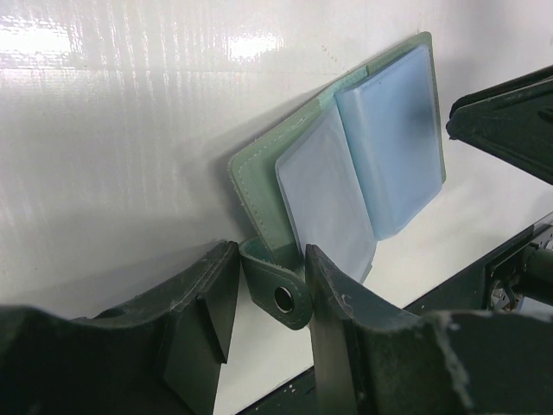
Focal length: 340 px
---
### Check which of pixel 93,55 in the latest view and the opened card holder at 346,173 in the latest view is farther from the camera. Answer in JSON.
{"value": "opened card holder at 346,173 in the latest view"}

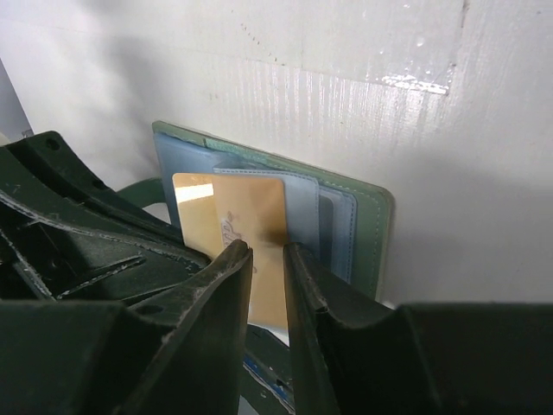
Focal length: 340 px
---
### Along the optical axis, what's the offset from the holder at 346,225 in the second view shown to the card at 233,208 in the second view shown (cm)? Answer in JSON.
{"value_cm": 2.9}

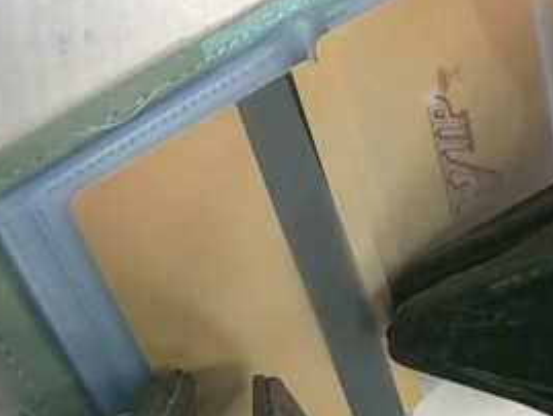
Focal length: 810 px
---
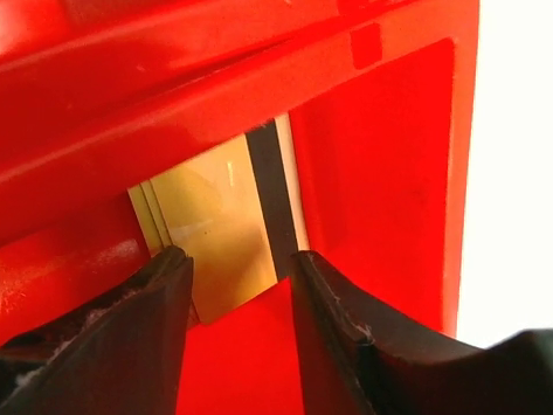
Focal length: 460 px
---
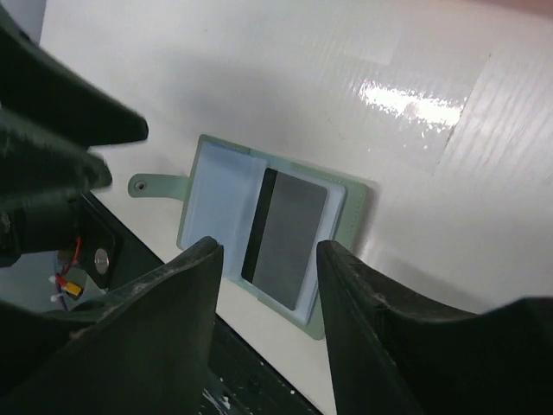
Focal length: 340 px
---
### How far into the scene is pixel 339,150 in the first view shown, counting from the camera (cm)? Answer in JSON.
{"value_cm": 16.7}

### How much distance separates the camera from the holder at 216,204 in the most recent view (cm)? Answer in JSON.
{"value_cm": 27.3}

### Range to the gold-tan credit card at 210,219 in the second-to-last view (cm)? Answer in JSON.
{"value_cm": 16.2}

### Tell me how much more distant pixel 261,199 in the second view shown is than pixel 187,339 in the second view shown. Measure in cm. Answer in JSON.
{"value_cm": 10.5}

